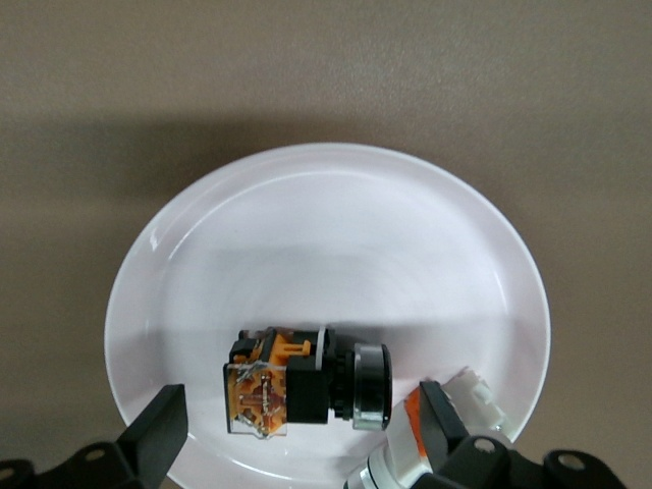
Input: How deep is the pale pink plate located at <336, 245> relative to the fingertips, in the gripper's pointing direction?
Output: 0.4 inches.
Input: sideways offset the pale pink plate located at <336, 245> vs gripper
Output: Right by 0.6 inches.
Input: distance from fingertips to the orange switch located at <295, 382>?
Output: 0.5 inches.
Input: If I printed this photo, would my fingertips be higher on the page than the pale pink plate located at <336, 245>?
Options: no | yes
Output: no
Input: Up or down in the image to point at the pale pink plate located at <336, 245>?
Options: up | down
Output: up
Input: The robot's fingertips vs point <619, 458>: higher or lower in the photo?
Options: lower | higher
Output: higher
